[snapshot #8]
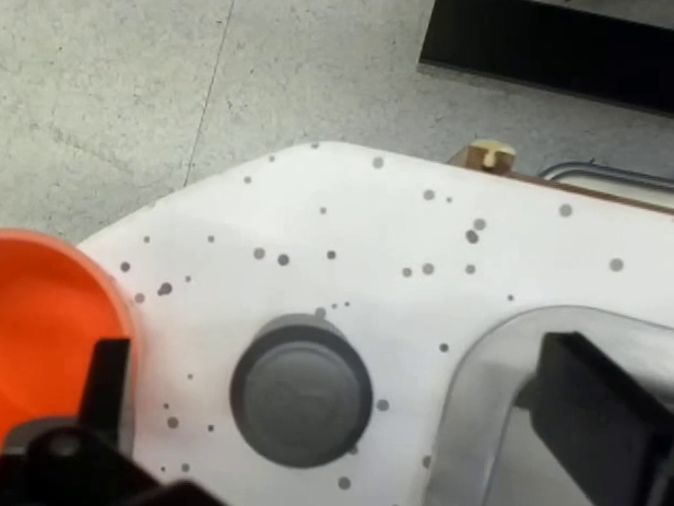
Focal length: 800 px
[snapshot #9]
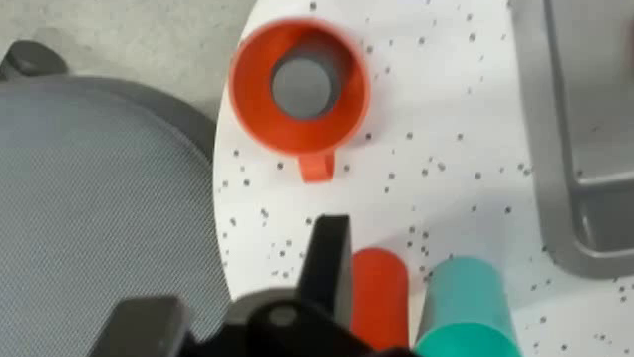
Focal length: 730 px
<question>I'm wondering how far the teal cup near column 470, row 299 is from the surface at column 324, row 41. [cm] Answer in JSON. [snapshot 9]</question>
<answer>{"answer_cm": 12.4}</answer>
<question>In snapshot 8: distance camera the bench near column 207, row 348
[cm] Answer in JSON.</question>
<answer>{"answer_cm": 19.9}</answer>
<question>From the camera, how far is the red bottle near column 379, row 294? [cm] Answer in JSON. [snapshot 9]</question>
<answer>{"answer_cm": 32.4}</answer>
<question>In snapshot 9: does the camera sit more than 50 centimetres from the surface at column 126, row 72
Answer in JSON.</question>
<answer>{"answer": true}</answer>
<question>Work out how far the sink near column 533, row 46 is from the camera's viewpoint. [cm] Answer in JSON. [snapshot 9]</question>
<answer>{"answer_cm": 30.1}</answer>
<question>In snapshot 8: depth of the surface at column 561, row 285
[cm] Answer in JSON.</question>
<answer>{"answer_cm": 20.1}</answer>
